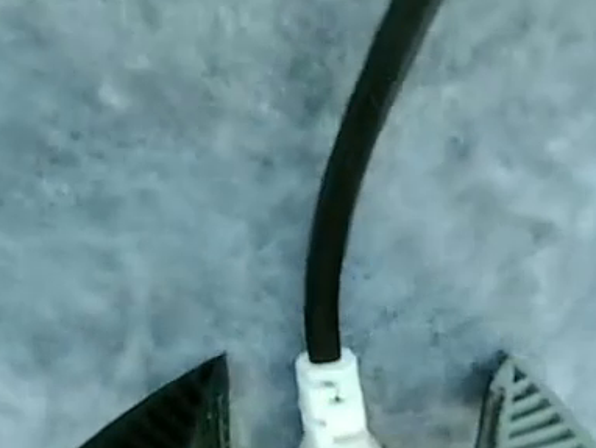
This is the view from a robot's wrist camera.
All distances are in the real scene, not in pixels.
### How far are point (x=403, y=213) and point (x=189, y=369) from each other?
4.3 cm

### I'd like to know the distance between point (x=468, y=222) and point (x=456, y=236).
0.3 cm

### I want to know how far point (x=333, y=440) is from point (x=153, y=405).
3.0 cm

